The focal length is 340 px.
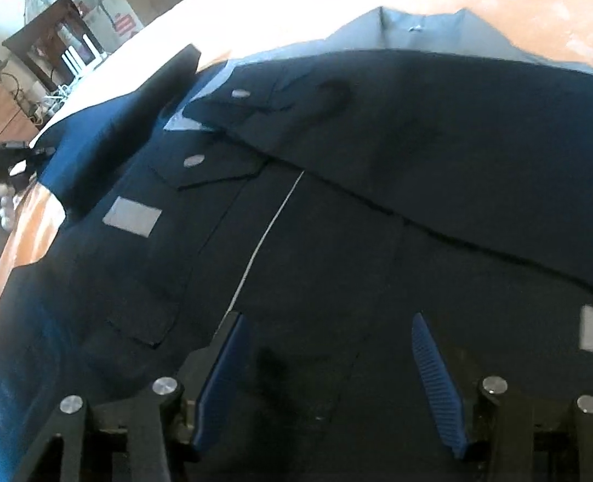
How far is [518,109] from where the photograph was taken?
174 millimetres

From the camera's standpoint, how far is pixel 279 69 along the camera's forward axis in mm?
285

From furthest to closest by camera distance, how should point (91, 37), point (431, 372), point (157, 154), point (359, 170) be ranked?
1. point (91, 37)
2. point (157, 154)
3. point (359, 170)
4. point (431, 372)

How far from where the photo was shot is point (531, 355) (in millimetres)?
107

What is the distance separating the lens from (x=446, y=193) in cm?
16.7

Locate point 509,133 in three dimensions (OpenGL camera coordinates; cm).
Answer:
(12.8, 6.7, -17.0)

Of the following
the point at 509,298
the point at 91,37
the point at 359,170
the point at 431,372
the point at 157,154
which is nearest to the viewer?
the point at 431,372

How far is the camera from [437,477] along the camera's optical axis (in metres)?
0.09

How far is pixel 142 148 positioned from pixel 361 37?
252mm

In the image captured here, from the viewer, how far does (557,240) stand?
12.9cm

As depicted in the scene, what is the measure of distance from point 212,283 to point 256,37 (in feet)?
1.33

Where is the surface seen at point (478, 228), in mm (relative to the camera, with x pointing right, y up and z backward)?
(88, 6, -149)

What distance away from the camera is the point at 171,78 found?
350mm

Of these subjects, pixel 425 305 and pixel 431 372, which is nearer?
pixel 431 372

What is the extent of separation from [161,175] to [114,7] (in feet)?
5.26

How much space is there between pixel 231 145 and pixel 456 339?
0.20 m

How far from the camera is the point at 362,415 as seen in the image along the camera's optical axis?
0.12m

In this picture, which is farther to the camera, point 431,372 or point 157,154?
point 157,154

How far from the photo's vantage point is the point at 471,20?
0.839 feet

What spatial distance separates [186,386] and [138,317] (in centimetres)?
12.1

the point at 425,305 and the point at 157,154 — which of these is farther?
the point at 157,154

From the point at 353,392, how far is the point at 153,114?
13.46 inches

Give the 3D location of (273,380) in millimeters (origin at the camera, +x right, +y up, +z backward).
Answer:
(-11, -60, -139)
